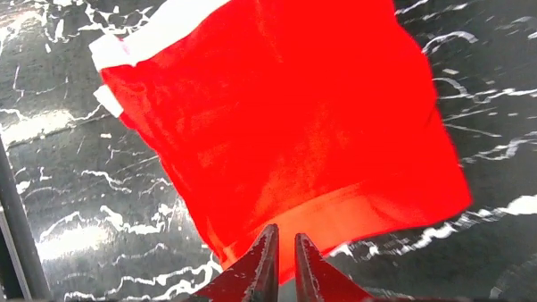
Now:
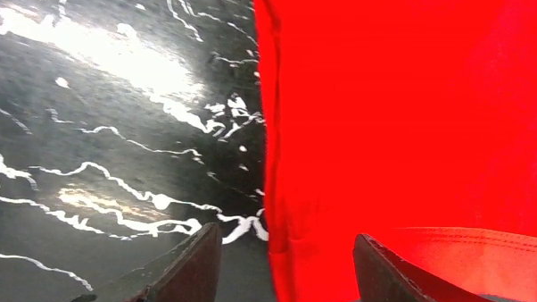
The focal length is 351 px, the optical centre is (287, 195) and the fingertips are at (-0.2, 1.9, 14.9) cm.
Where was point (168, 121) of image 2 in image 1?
[140, 237]
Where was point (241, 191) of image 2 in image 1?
[195, 251]
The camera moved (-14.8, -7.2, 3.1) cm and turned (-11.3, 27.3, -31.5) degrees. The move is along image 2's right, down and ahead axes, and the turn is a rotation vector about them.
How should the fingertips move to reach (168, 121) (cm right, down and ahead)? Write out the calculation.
Match in image 1: (140, 237)
Lens distortion: small
Without the rotation = (140, 237) rotated by (11.3, -27.3, 31.5) degrees = (-107, -9)
Parallax in x = -107 - 168 = -275 px
Pixels from centre = -107 - 287 = -394 px
Depth = (focal length × move right - pixels from centre × move ahead) / parallax = (351 × (-14.8) - (-394) × 3.1) / (-275) = (-5194.8 - (-1221.4)) / (-275) = -3973.4 / (-275) = 14.4 cm
Right of the camera = (x - centre x) × depth / focal length = (168 - 287) × 14.4 / 351 = -4.9 cm
Down from the camera = (y - centre y) × depth / focal length = (121 - 195) × 14.4 / 351 = -3.0 cm
Offset = (right, down, depth) - fingertips = (-4.9, -3.0, 14.4) - (-0.2, 1.9, 14.9) = (-4.7, -4.9, -0.5) cm
Between the fingers? no
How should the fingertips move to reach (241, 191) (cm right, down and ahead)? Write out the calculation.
Match in image 1: (195, 251)
Lens distortion: small
Without the rotation = (195, 251) rotated by (11.3, -27.3, 31.5) degrees = (-22, 60)
Parallax in x = -22 - 241 = -263 px
Pixels from centre = -22 - 287 = -309 px
Depth = (focal length × move right - pixels from centre × move ahead) / parallax = (351 × (-14.8) - (-309) × 3.1) / (-263) = (-5194.8 - (-957.9)) / (-263) = -4236.9 / (-263) = 16.1 cm
Right of the camera = (x - centre x) × depth / focal length = (241 - 287) × 16.1 / 351 = -2.1 cm
Down from the camera = (y - centre y) × depth / focal length = (191 - 195) × 16.1 / 351 = -0.2 cm
Offset = (right, down, depth) - fingertips = (-2.1, -0.2, 16.1) - (-0.2, 1.9, 14.9) = (-1.9, -2.1, 1.2) cm
Between the fingers? no
